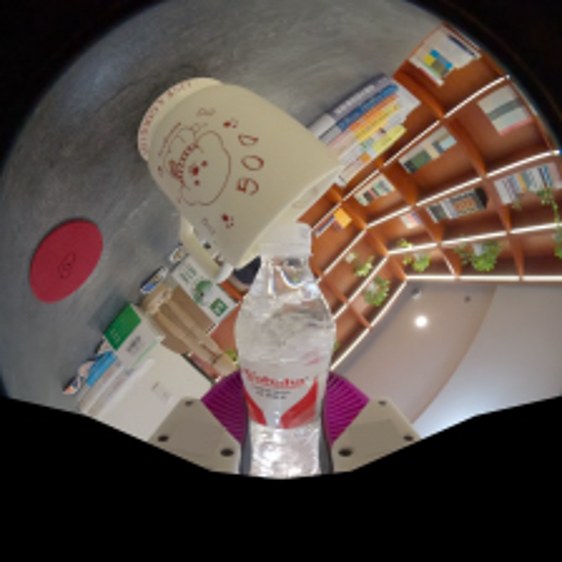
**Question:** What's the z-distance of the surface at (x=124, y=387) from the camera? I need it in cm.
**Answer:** Depth: 31.9 cm.

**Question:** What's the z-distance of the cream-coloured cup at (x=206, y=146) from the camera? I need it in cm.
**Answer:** Depth: 7.8 cm.

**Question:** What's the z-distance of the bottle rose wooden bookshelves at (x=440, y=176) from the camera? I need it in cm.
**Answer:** Depth: 126.5 cm.

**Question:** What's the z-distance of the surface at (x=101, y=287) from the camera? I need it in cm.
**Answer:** Depth: 18.6 cm.

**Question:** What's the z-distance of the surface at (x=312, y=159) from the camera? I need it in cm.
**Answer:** Depth: 8.1 cm.

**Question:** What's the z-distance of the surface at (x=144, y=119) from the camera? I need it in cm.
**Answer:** Depth: 8.1 cm.

